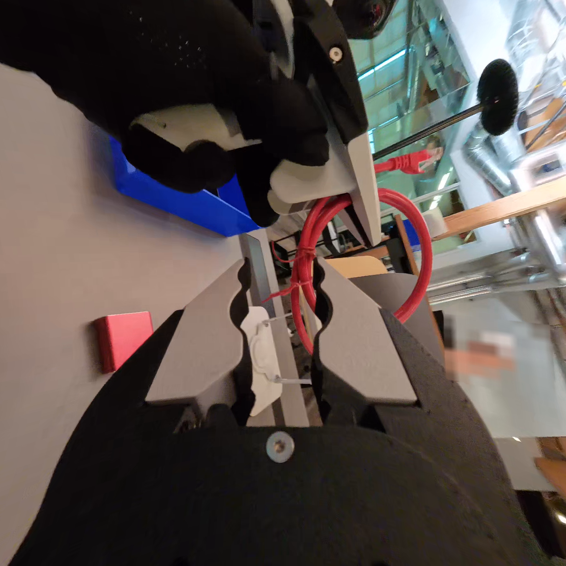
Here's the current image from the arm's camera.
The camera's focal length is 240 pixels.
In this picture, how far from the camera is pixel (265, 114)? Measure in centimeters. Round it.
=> 12
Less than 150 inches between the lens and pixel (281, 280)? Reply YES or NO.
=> YES
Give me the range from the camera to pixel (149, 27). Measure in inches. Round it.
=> 4
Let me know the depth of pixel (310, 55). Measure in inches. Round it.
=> 5
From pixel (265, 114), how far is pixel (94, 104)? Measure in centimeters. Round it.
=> 9
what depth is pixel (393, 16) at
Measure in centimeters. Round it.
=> 405
